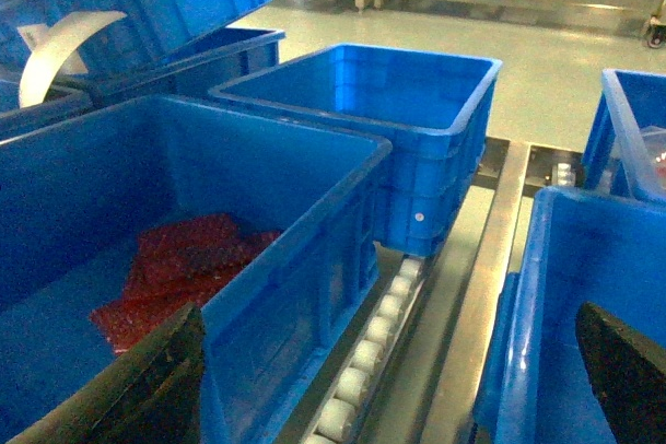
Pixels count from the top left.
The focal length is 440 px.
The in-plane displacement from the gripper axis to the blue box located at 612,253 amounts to 21.5 cm right and 14.3 cm down.
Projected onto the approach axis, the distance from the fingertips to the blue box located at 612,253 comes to 23.2 cm.
